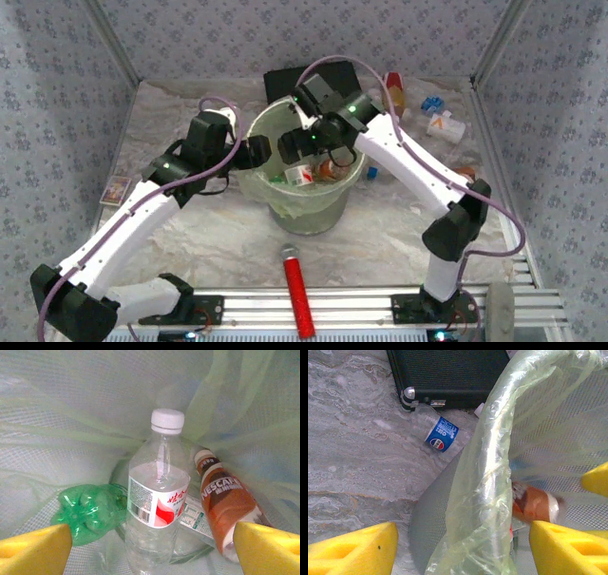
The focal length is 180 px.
<question>What distance is the spot at pixel (197,558) from the camera at? Use centimeters. Digits only.</question>
<answer>30.9</answer>
<question>How far off is the brown Nescafe bottle at (225,500) from whoever took this picture? Use centimeters. Digits only.</question>
<answer>19.3</answer>
<question>Give me the range from the camera to the spot at pixel (88,496). Use centimeters. Digits only.</question>
<answer>18.4</answer>
<question>the depth at the green bottle at (89,512)? Use centimeters. Digits only.</question>
<answer>18.2</answer>
<question>whats closer to the camera the spot at pixel (77,512) or the spot at pixel (232,484)</question>
<answer>spot at pixel (77,512)</answer>
<question>Camera-wise, the spot at pixel (161,440) or the spot at pixel (40,534), which is closer?</question>
<answer>spot at pixel (40,534)</answer>
<question>How far off is the spot at pixel (239,498) from whoever took this picture? Use centimeters. Digits only.</question>
<answer>19.0</answer>
